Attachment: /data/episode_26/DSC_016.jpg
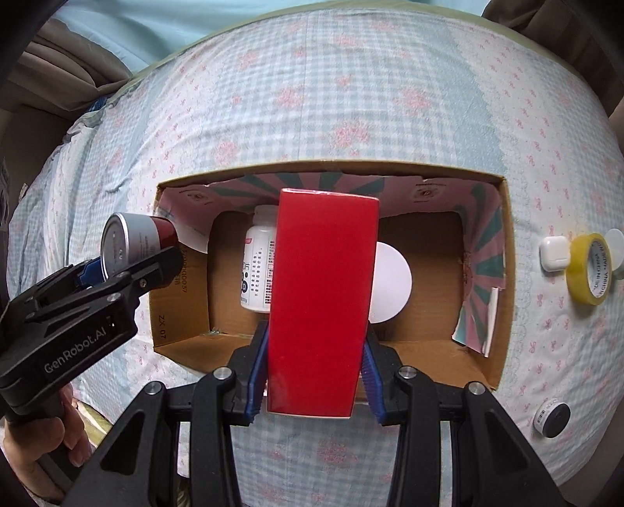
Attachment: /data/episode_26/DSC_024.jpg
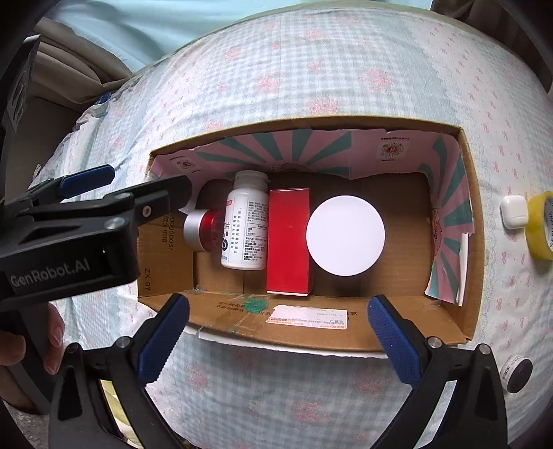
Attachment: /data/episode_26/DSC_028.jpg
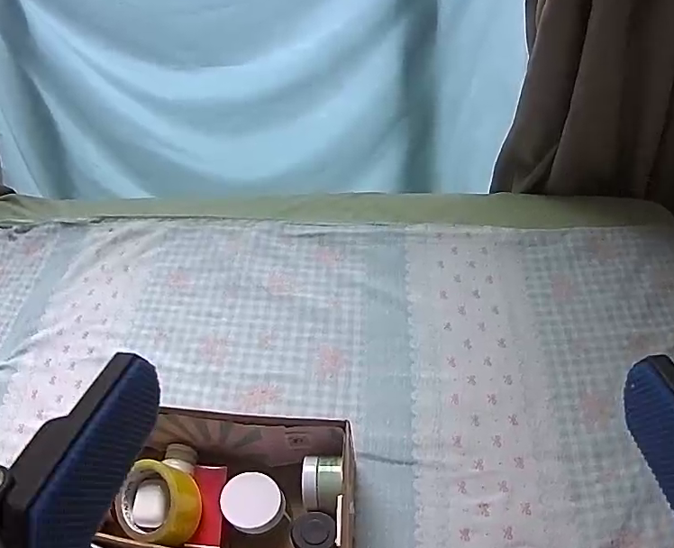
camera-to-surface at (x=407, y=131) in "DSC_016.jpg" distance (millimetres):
234
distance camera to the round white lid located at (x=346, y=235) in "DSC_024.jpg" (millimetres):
170
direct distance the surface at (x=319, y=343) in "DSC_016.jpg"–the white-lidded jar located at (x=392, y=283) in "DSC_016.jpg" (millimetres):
114
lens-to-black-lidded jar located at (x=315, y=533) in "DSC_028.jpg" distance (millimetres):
538
